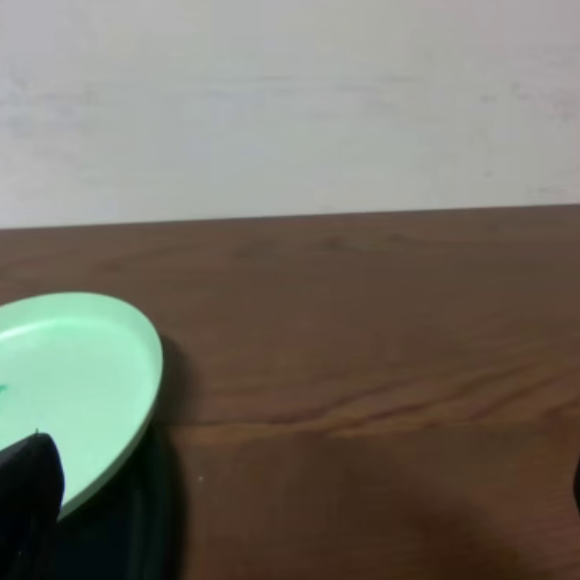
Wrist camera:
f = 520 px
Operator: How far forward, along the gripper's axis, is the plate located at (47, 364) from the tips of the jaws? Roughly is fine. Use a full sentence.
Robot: To be level with the plate located at (47, 364), the gripper must still advance 9 inches.
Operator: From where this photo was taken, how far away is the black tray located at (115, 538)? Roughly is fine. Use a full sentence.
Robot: In this image, the depth of the black tray located at (115, 538) is roughly 10 inches.
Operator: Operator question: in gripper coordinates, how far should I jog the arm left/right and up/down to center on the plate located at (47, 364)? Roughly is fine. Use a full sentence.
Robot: In the tool frame, pointing the fingers straight at the plate located at (47, 364) calls for a shift of 7 inches to the left and 5 inches down.
